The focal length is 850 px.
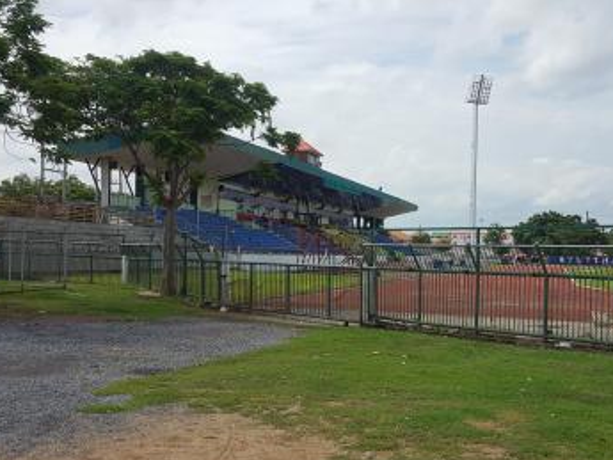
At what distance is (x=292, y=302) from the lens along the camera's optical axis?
2162 centimetres

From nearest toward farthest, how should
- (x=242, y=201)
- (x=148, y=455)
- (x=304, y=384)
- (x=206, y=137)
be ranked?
1. (x=148, y=455)
2. (x=304, y=384)
3. (x=206, y=137)
4. (x=242, y=201)

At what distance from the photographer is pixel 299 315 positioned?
21.1 meters

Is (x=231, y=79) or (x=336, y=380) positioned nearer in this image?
(x=336, y=380)

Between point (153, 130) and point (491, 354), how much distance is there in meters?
14.7

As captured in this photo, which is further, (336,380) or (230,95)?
(230,95)

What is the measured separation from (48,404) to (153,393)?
4.10ft

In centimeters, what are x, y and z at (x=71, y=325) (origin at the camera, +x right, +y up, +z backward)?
(-512, -209, -1841)

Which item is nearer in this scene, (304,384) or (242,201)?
(304,384)

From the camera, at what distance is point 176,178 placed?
1089 inches

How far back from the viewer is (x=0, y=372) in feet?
38.8

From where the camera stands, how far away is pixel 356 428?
8089 millimetres

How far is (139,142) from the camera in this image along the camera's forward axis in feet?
89.7

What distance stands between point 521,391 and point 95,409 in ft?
16.0

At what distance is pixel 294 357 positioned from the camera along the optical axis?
13393mm

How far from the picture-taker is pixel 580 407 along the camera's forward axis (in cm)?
908

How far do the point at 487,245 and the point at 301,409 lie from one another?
804 cm

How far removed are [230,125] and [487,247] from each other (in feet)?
41.8

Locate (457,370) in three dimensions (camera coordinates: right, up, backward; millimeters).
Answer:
(2098, -1953, -11875)

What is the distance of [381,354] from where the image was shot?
13907 mm

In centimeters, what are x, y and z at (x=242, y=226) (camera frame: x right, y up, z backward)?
(-440, 24, -5844)

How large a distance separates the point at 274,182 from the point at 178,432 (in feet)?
204

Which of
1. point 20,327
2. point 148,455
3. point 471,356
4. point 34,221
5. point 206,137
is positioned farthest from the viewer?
point 34,221
